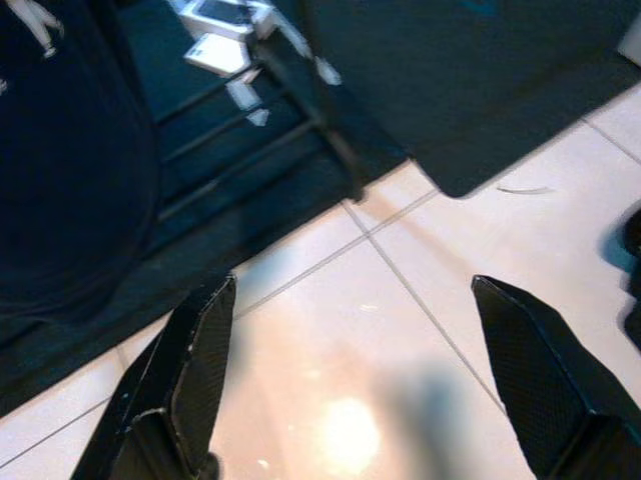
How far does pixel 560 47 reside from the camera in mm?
937

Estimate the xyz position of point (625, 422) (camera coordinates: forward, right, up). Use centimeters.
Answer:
(6.4, 4.8, -3.0)

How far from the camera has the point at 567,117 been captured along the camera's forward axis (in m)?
0.849

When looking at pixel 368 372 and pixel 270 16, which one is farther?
pixel 270 16

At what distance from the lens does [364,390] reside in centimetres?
68.1

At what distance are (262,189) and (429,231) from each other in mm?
353

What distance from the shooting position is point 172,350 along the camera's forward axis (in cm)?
7.7

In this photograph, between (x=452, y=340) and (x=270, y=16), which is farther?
(x=270, y=16)

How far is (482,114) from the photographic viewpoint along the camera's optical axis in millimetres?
888

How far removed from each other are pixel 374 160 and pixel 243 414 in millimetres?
558

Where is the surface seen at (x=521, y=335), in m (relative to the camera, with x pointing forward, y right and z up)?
(0.086, 0.043, -0.021)

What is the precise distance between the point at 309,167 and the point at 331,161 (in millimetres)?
46

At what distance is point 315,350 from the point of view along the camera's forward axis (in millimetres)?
716

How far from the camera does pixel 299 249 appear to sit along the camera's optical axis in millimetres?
818

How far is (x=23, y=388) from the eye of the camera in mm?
763

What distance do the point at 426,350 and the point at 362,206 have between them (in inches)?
12.13

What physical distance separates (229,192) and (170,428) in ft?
2.716

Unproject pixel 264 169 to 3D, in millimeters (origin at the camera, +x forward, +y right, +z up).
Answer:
(873, -120, 142)

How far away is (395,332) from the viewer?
0.714 m

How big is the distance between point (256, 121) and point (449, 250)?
51.3 cm
